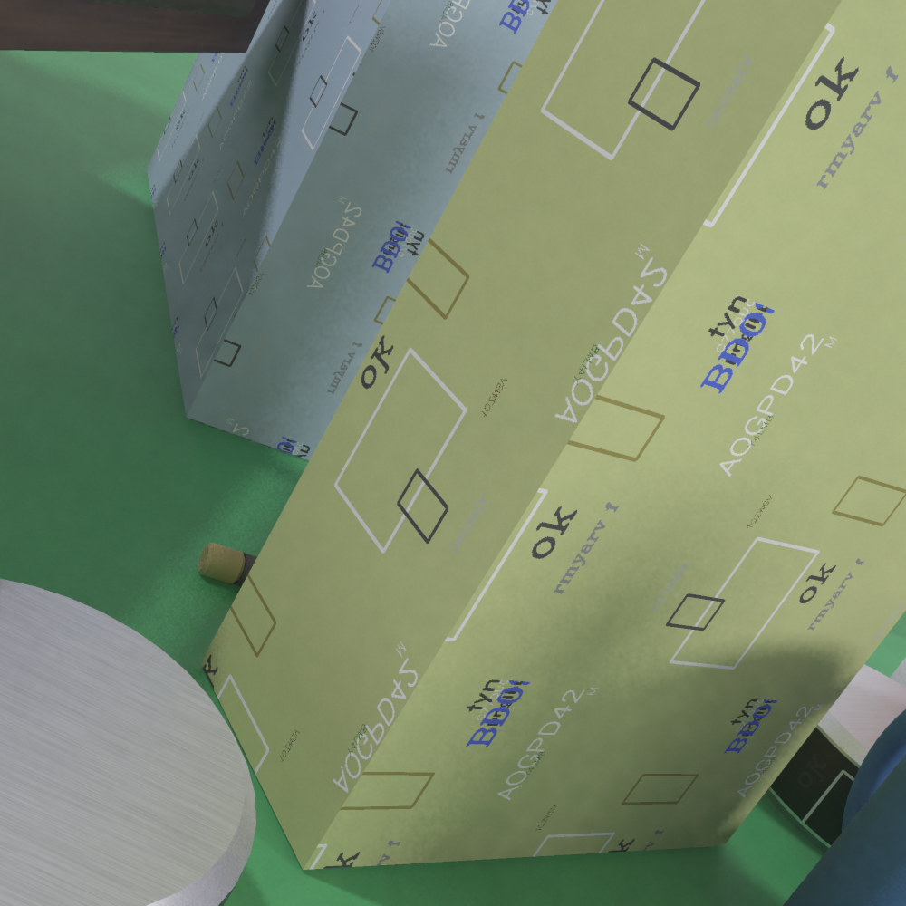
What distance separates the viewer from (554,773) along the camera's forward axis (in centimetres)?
27.9

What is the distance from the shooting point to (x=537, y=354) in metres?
0.227

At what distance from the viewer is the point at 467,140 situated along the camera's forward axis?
390 millimetres

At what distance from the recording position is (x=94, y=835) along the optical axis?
184 millimetres

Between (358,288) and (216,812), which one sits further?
(358,288)

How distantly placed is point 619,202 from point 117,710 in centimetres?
12.5

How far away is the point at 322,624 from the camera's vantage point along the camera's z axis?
0.262 m

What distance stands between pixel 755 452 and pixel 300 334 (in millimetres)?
200

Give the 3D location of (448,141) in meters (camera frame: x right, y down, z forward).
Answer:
(-0.002, -0.098, 0.388)

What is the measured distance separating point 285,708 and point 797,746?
0.485 ft

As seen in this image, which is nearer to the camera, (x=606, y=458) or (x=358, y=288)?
(x=606, y=458)

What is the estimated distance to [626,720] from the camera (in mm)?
281

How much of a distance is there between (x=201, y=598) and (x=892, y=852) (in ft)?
0.582

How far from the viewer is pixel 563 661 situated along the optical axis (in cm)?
25.6

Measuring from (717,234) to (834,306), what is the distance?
0.130 ft

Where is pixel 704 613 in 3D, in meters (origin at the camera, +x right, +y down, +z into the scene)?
(0.056, 0.036, 0.272)

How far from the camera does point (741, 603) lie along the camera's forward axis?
0.909ft

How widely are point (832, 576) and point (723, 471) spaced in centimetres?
6.3

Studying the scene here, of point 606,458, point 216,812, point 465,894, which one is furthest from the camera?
point 465,894

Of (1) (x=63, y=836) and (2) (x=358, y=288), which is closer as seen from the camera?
(1) (x=63, y=836)

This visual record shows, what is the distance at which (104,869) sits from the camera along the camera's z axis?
0.180 meters

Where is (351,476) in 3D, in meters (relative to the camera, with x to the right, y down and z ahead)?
(-0.022, 0.005, 0.264)

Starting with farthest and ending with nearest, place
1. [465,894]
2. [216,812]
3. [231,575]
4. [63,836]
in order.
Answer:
[231,575] > [465,894] > [216,812] > [63,836]
